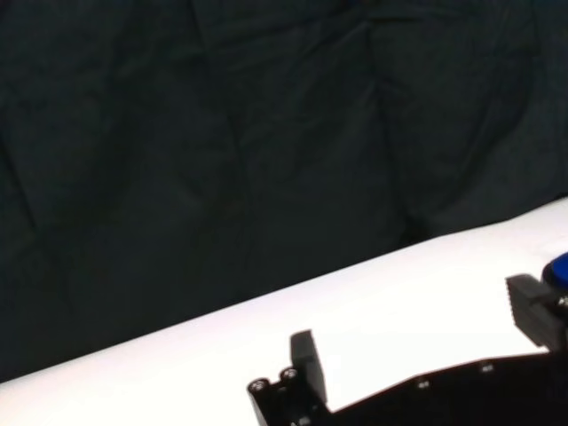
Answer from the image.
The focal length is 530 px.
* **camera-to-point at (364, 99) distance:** 0.571 meters
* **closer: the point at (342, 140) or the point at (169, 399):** the point at (169, 399)
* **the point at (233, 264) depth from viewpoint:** 0.571 meters
